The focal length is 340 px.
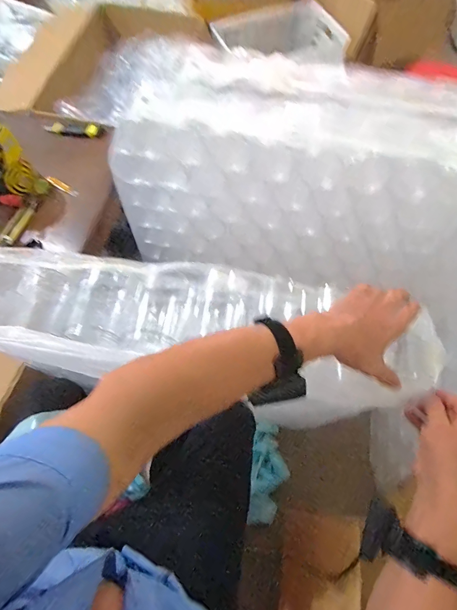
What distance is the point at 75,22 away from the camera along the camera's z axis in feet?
4.509

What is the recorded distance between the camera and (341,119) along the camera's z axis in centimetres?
62.0

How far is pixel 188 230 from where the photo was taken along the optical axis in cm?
86.9

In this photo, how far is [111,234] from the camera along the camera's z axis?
94.7 cm

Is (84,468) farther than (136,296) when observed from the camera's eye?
No

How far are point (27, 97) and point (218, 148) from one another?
1109mm

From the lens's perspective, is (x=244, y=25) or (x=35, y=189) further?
(x=244, y=25)

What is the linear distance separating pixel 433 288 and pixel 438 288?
0.017 meters

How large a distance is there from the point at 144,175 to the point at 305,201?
1.136 ft

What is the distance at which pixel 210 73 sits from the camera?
67.7 centimetres

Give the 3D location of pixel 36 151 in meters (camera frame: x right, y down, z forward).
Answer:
(-0.561, -0.447, 1.019)

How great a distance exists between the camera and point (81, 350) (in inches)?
18.73

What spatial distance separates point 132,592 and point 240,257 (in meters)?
0.696

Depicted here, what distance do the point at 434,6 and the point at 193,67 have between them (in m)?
1.681

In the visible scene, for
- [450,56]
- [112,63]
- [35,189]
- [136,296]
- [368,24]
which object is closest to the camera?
[136,296]

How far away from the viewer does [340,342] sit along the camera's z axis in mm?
390

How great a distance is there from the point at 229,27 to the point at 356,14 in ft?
1.907

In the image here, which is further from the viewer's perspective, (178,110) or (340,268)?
(340,268)

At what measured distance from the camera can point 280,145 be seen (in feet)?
2.073

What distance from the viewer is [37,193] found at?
0.904 m

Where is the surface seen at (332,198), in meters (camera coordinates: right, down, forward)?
(0.212, -0.214, 0.690)

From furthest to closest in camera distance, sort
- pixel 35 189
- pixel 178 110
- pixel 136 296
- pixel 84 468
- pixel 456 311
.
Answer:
pixel 35 189, pixel 456 311, pixel 178 110, pixel 136 296, pixel 84 468

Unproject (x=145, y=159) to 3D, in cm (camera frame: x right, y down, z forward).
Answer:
(-16.7, -29.2, 69.8)
